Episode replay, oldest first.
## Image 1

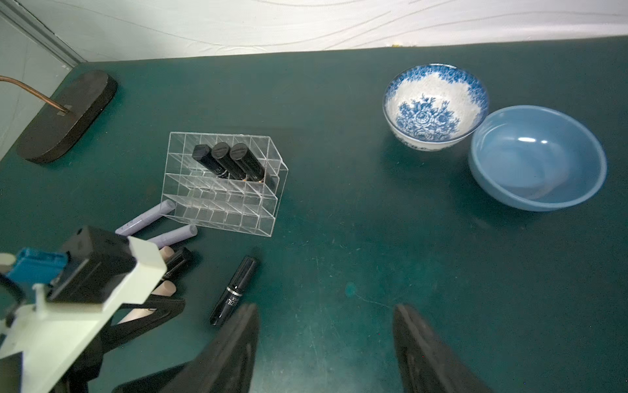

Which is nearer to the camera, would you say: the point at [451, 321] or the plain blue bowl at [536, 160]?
The closer one is the point at [451, 321].
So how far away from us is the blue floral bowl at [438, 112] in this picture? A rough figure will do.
I'd say 12 in.
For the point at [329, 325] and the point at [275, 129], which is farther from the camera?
I'd go with the point at [275, 129].
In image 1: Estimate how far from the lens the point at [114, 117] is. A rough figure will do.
Looks like 18 in.
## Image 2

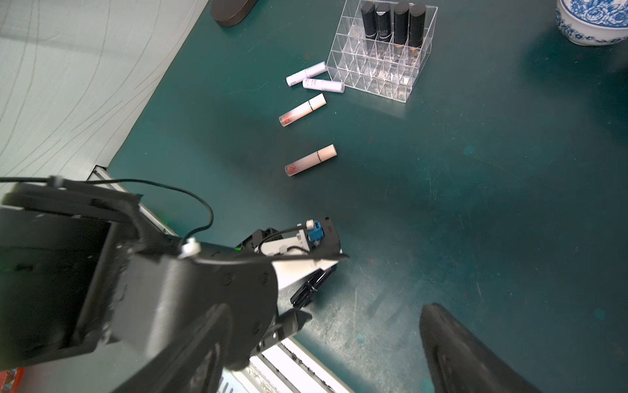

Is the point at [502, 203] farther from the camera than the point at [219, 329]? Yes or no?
yes
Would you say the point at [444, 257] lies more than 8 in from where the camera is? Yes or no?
yes
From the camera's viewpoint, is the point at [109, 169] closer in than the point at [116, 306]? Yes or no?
no
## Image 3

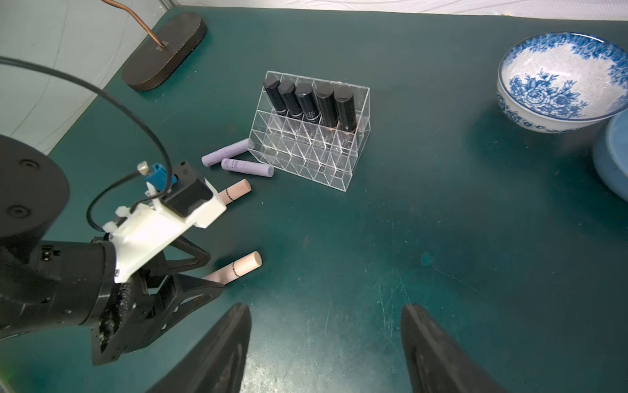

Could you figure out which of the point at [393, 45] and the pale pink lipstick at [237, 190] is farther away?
The more distant is the point at [393, 45].
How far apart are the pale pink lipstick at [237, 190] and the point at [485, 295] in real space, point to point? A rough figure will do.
Roughly 12 in in a straight line.
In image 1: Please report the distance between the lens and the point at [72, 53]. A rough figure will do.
Somewhere near 21 in.
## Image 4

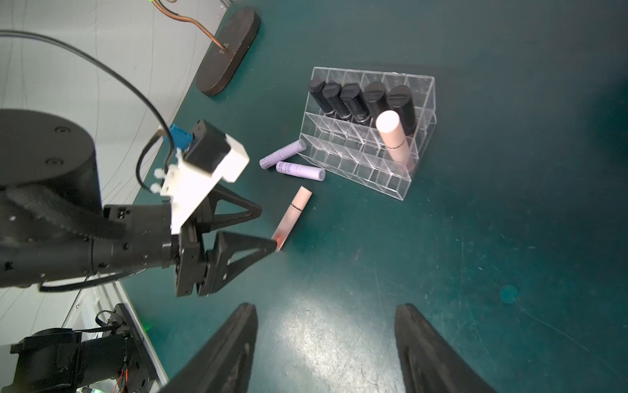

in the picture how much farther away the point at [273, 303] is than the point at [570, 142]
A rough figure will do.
Estimated 4 in.
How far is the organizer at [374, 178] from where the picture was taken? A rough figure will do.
I'd say 11 in.
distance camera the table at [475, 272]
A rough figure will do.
Somewhere near 8 in.
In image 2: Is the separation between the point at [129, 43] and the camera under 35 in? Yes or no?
yes
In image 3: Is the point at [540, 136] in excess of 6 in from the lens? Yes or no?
yes
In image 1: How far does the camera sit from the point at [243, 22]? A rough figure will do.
I'd say 17 in.
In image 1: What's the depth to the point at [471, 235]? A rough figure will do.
Depth: 10 in.
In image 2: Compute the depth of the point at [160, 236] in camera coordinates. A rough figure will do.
Estimated at 6 in.
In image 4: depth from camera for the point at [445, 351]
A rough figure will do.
Roughly 3 in.
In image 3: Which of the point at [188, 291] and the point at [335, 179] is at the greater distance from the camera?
The point at [335, 179] lies farther out.
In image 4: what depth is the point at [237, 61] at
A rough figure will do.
I'd say 20 in.
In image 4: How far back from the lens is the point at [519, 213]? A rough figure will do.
Around 8 in.
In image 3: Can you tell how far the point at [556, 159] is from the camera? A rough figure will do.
10 in, roughly.
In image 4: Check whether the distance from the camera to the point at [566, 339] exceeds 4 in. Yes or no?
yes
